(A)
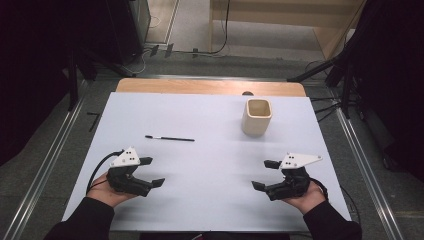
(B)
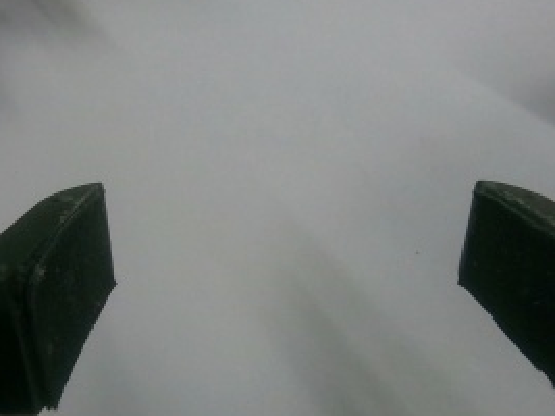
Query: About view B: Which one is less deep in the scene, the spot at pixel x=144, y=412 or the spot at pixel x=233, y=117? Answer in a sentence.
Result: The spot at pixel x=144, y=412 is nearer.
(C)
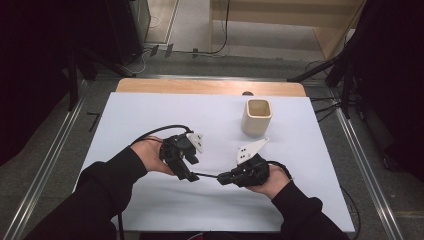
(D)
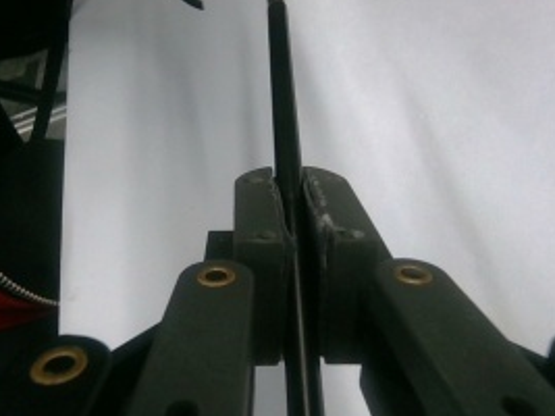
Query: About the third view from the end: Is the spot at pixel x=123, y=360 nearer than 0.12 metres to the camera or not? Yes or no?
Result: no
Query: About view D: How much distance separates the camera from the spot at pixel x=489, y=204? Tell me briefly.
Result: Close to 0.179 metres.
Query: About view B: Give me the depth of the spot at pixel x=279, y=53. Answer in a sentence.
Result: The camera is 0.265 metres from the spot at pixel x=279, y=53.
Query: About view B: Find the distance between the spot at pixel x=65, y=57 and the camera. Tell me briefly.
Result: Close to 0.295 metres.
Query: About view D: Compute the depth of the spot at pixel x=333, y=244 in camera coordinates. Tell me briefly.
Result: 0.076 metres, roughly.
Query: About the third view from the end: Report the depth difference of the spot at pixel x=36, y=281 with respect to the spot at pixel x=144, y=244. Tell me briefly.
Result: -0.133 metres, approximately.
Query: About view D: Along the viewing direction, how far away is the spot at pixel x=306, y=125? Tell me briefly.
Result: Roughly 0.220 metres.
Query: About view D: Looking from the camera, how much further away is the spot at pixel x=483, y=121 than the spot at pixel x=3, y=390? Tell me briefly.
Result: Roughly 0.147 metres farther from the camera.
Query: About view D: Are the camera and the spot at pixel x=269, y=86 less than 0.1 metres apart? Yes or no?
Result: no
